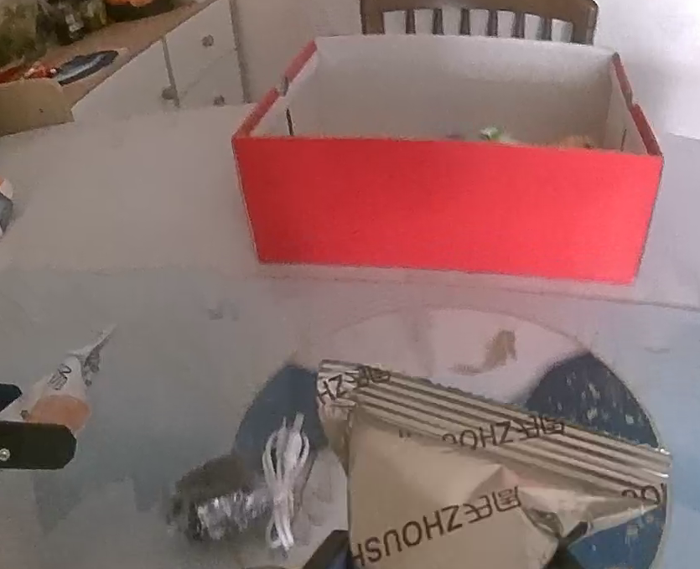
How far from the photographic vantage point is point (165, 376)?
400mm

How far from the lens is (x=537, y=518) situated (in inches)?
4.53

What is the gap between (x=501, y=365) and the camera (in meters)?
0.374

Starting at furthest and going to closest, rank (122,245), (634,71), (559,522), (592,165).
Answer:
(634,71), (122,245), (592,165), (559,522)

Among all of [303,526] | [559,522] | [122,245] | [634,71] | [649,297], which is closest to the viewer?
[559,522]

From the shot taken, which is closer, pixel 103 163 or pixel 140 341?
pixel 140 341

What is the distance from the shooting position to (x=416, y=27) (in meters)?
1.207

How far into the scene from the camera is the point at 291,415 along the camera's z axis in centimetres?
36.4

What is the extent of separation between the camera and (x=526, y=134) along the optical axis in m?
0.576

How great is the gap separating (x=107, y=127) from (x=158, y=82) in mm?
314

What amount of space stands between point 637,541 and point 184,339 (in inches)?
12.41

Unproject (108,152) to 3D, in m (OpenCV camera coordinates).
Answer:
(-0.282, -0.160, 0.682)

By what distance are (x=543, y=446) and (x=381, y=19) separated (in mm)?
1181

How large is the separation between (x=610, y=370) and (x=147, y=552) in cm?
29.5

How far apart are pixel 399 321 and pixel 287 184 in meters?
0.120

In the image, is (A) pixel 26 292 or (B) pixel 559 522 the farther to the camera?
(A) pixel 26 292

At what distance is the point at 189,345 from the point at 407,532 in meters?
0.322

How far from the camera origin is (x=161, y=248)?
0.513 m

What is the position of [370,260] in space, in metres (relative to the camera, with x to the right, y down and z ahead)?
(0.015, -0.018, 0.457)

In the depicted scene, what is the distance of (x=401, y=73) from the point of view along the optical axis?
564 mm

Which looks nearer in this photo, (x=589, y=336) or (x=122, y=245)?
(x=589, y=336)

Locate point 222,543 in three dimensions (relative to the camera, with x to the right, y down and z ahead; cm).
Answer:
(-7.0, 13.1, 30.2)

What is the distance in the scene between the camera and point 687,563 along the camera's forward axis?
0.847ft
